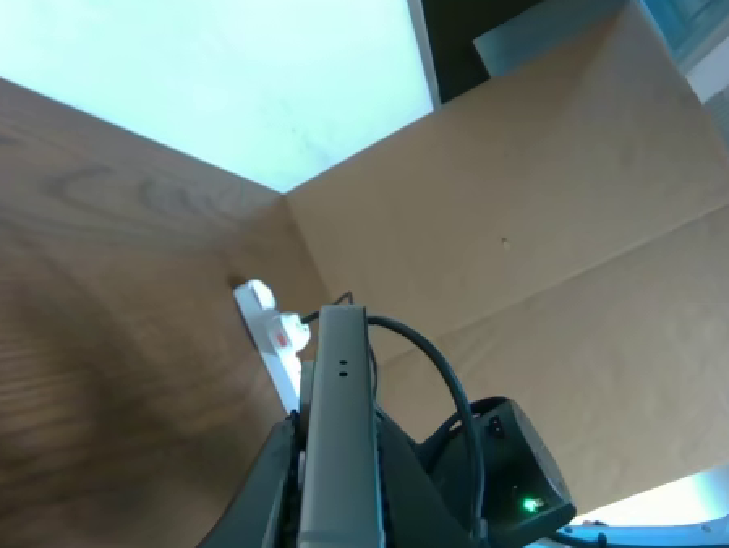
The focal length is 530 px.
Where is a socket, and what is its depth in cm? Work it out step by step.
Pixel: (268, 323)
Edge pixels: (259, 352), (309, 328)
Apparent span = √((309 − 259)² + (352 − 328)²) = 55 px
Real span ≈ 7.0 cm
Depth = focal length × real span ÷ apparent span = 530 × 7.0 ÷ 55 = 67.5 cm
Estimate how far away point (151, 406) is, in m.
0.431
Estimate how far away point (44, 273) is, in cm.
39.0
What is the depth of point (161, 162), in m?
0.657
